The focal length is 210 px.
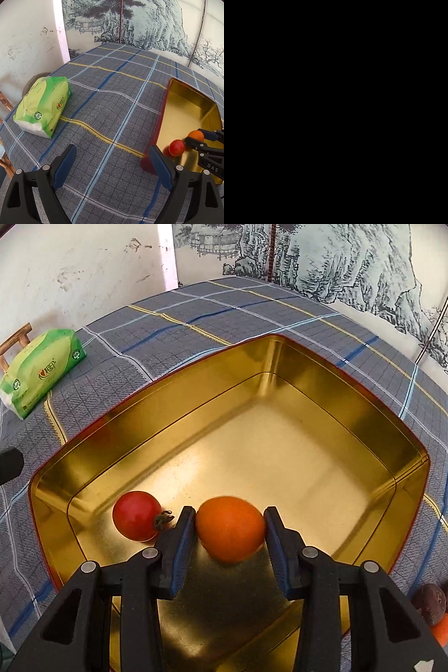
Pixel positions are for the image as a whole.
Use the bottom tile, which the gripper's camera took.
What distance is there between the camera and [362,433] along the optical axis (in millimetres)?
157

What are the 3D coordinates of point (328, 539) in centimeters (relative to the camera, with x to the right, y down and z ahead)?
(7.2, 6.2, 12.4)

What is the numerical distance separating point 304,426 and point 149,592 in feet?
0.539

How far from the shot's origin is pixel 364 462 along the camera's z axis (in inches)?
6.02

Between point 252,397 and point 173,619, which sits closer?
point 173,619

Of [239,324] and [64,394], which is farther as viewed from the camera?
[239,324]

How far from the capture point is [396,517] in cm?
10.3

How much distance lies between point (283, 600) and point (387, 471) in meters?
0.140

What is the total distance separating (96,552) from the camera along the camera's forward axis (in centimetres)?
11.7

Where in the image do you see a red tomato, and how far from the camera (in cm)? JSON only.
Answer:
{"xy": [136, 515], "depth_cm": 10.7}

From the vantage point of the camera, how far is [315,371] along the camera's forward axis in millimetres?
164

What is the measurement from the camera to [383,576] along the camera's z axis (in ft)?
0.162

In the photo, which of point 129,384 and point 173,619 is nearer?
point 173,619

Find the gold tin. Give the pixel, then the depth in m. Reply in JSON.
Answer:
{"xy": [300, 390], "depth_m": 0.190}

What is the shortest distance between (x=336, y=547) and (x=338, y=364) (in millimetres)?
223

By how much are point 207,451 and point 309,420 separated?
0.304ft

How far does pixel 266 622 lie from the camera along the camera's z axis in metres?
0.096

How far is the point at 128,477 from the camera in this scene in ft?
0.482

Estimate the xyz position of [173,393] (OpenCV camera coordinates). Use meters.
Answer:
(-0.037, -0.040, 0.149)

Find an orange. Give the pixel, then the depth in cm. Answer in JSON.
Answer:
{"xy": [229, 528], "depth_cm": 9.6}
